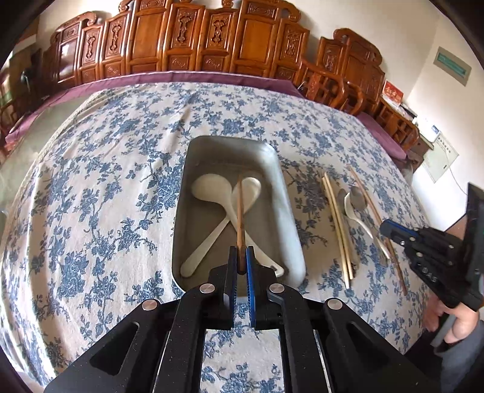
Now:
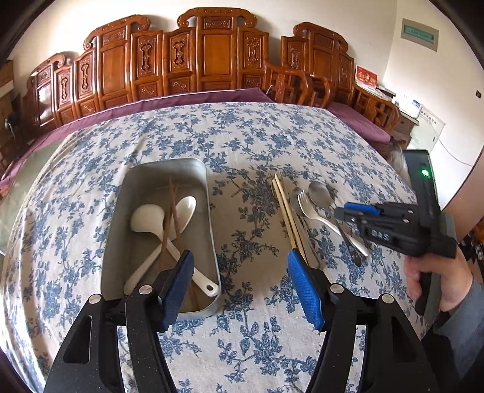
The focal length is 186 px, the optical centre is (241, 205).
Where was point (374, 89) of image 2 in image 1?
[397, 106]
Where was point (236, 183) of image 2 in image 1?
[290, 173]
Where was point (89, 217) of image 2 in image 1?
[129, 182]
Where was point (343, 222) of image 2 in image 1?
[373, 227]
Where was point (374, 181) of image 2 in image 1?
[395, 196]
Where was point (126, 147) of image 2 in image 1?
[169, 115]
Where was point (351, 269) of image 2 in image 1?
[377, 268]
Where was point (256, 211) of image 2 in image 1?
[309, 203]
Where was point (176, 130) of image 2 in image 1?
[224, 108]
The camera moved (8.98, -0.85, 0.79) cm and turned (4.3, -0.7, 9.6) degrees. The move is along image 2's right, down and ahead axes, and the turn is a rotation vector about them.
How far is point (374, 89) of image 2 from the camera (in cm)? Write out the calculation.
Match in image 1: (397, 106)
Lens distortion: too large to triangulate
Depth ≈ 115.3 cm
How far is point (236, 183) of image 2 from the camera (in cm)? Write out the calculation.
Match in image 1: (290, 173)
Lens distortion: small
With the camera's turn undone = (290, 173) rotated by (-4.3, 0.7, -9.6) degrees = (287, 179)
Parallax in x = 287 - 236 = 51 px
Pixels from centre = 287 - 241 = 46 px
Depth = (focal length · move right - pixels from centre · move ahead) / parallax = (186 · 8.98 - 46 · 0.79) / 51 = (1670.28 - 36.34) / 51 = 1633.94 / 51 = 32.0 cm
